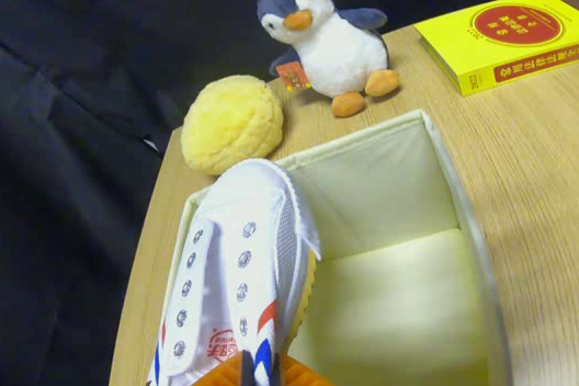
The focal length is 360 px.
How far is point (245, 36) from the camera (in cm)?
68.6
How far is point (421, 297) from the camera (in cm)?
27.6
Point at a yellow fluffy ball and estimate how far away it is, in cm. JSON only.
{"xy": [233, 124], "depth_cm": 45.7}
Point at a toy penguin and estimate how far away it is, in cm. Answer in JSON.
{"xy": [327, 48], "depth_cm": 41.2}
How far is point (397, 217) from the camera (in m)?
0.287
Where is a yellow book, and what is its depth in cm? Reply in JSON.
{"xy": [513, 40], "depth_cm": 32.6}
